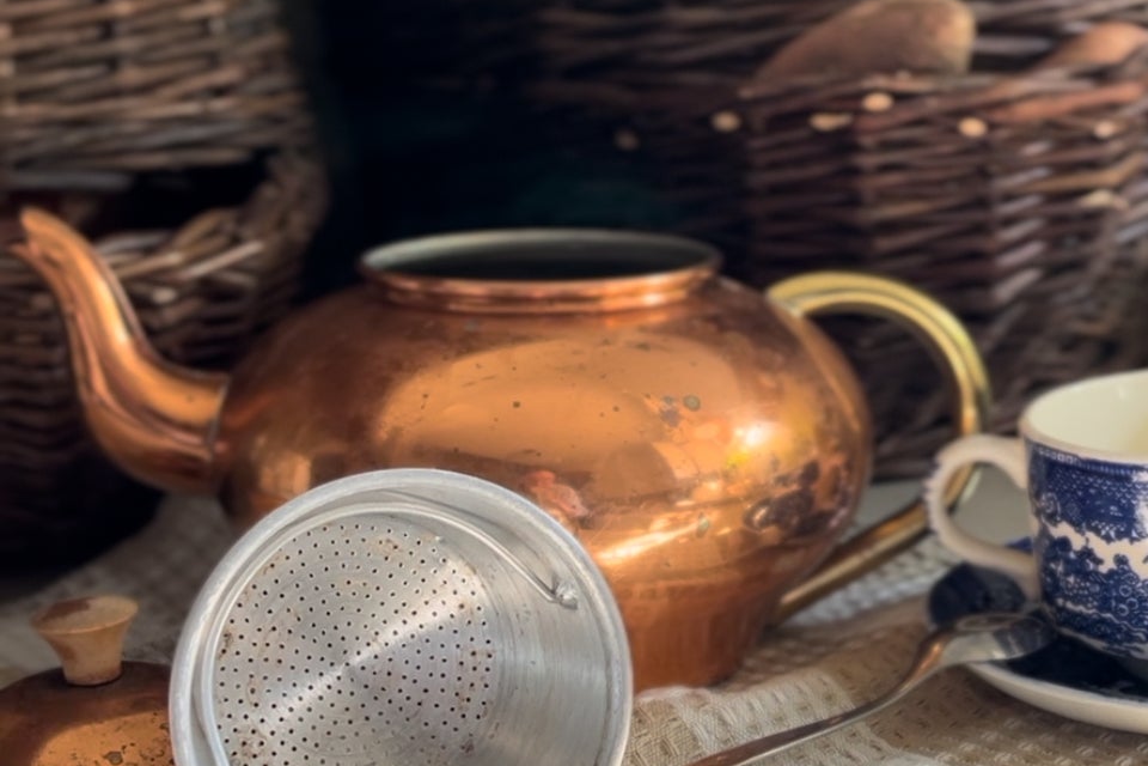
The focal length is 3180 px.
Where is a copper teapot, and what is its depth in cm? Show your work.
Pixel: (544, 413)
Opposite edges: (71, 338), (978, 426)
Span in the image = sqrt((978 - 71)^2 + (426 - 338)^2) = 911 px
Actual span ≈ 21.3 cm
Distance from the camera = focal length * actual span / span in the image = 3180 * 21.3 / 911 = 74.4 cm
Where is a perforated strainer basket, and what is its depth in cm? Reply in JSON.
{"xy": [400, 686], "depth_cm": 70.4}
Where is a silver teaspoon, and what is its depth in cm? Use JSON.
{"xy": [926, 658], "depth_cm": 74.2}
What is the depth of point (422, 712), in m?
0.703
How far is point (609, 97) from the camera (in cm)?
89.9
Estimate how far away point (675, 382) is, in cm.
73.2
